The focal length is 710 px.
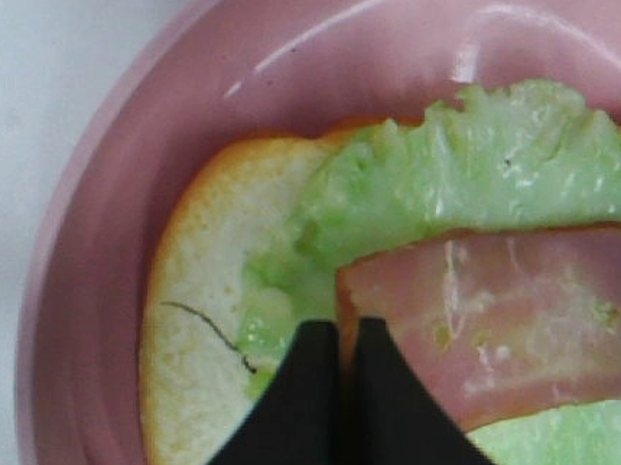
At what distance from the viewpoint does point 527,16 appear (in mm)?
167

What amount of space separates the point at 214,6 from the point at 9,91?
54 millimetres

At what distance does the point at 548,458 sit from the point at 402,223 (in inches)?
2.65

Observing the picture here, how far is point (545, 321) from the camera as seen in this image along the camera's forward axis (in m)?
0.15

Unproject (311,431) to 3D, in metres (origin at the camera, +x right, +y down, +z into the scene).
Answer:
(0.000, 0.023, 0.085)

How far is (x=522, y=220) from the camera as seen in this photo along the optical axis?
0.15 meters

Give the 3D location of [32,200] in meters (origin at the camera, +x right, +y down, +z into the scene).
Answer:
(-0.062, -0.007, 0.163)

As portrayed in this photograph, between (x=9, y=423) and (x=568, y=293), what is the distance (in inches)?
5.12

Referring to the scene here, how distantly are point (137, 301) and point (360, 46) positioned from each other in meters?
0.08

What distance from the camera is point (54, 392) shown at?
14.9 centimetres

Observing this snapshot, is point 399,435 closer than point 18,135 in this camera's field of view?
Yes

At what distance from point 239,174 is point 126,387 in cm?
5.4

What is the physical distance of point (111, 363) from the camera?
158 millimetres

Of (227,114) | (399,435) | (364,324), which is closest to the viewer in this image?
(399,435)

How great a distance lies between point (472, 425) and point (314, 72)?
8.4cm

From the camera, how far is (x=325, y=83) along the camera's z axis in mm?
162

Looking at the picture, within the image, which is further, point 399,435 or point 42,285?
point 42,285

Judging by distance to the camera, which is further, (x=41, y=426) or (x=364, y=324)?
(x=41, y=426)

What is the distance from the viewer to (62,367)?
5.92 inches

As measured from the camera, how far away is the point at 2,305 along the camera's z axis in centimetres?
16.6

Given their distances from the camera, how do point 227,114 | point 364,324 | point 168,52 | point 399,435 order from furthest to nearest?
1. point 227,114
2. point 168,52
3. point 364,324
4. point 399,435

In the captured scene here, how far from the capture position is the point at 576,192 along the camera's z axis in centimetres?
15.7

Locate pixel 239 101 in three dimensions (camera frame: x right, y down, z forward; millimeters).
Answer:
(-16, -29, 158)
